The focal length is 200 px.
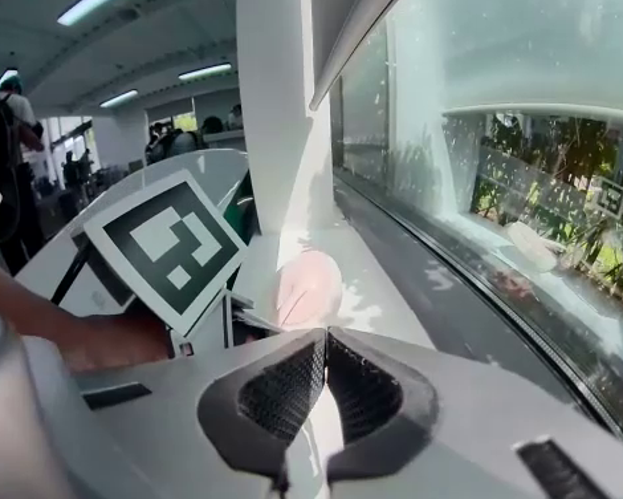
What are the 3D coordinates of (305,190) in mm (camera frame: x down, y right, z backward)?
(-156, -17, -518)

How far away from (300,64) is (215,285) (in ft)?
1.694

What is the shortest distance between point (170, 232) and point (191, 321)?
0.044 metres

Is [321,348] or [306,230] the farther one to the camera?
[306,230]

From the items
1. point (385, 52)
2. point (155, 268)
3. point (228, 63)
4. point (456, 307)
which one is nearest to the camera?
point (155, 268)

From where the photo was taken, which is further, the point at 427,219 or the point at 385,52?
the point at 385,52

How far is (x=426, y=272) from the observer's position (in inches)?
10.82

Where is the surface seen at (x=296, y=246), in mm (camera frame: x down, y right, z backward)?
(-8, -37, -494)

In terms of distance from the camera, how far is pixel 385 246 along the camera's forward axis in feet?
1.177

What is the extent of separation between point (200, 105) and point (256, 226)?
18.800 feet

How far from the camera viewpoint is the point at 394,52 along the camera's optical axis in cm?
50.8

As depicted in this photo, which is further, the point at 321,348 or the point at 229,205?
the point at 229,205

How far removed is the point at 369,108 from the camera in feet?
2.490

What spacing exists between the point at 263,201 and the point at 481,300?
508 millimetres

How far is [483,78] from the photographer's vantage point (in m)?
0.263

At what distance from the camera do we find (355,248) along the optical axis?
45.4 centimetres

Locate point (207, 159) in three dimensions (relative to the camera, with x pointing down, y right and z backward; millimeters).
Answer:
(-470, -568, -964)

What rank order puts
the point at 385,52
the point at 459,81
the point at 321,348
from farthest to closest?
1. the point at 385,52
2. the point at 459,81
3. the point at 321,348

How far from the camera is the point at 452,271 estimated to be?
0.269m

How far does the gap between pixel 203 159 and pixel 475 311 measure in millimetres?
1232

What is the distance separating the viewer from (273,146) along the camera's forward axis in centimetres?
45.6

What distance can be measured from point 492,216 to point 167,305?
0.581 m

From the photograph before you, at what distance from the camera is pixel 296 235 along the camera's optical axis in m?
0.542
